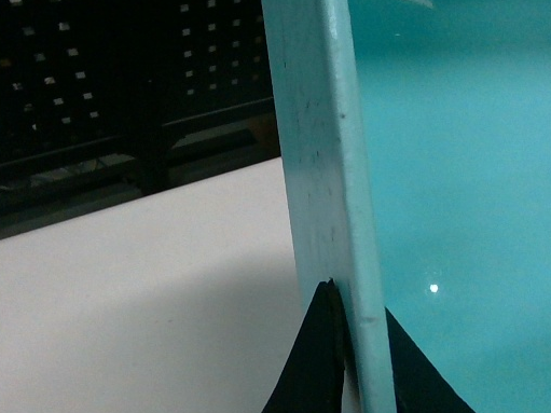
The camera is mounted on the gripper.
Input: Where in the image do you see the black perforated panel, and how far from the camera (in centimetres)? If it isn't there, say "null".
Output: <79, 53>, 54.5 centimetres
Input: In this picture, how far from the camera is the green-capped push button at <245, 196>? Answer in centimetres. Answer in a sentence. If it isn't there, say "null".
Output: null
